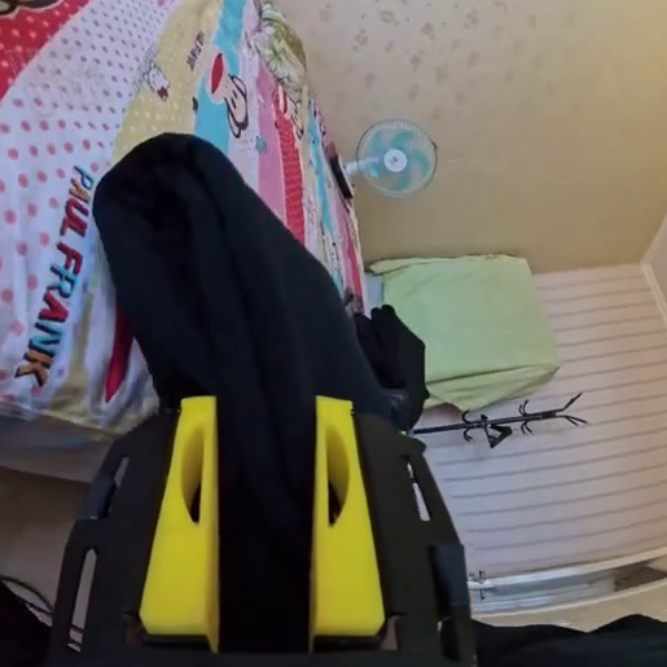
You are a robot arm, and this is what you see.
camera range gap the surface at x=442, y=310 over the surface at x=352, y=180 (m): 0.61
est. distance the surface at x=442, y=310 to the surface at x=470, y=422 (m): 0.72
depth at the surface at x=438, y=420 (m): 2.29
the surface at x=558, y=272 distance from viewpoint (m): 2.47
the surface at x=470, y=422 depth value (m): 2.19
distance from camera to the surface at x=557, y=285 (m): 2.43
point-to-point distance the surface at x=558, y=272–the surface at x=557, y=285 (m): 0.12
